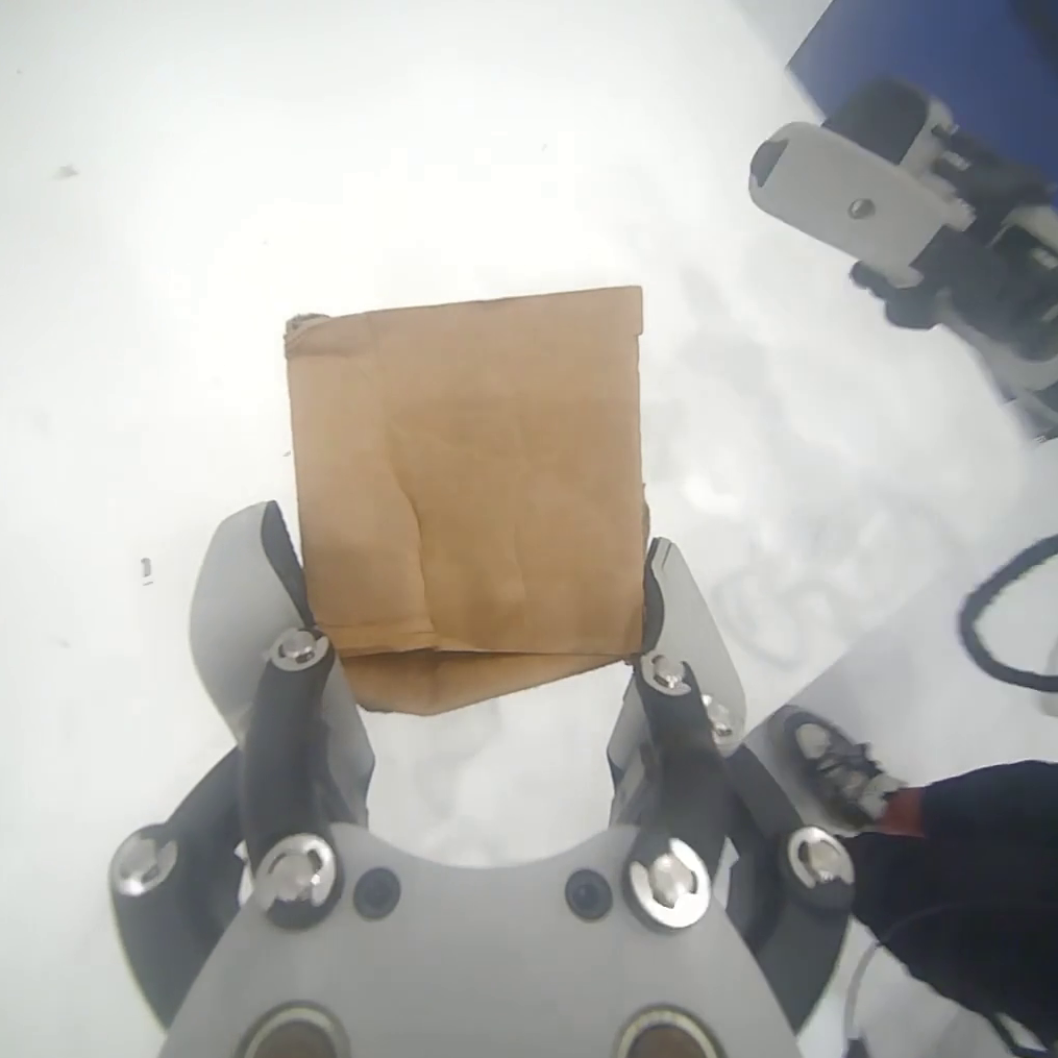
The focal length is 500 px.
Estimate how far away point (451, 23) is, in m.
0.292
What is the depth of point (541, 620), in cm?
10.9
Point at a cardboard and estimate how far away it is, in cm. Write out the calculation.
Pixel: (468, 450)
Edges: (461, 304), (493, 696)
Size in pixels = √((493 − 461)² + (696 − 304)²) = 393 px
Actual size ≈ 8.7 cm
Distance = focal length × actual size ÷ size in pixels = 500 × 8.7 ÷ 393 = 11.1 cm
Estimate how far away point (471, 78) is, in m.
0.287
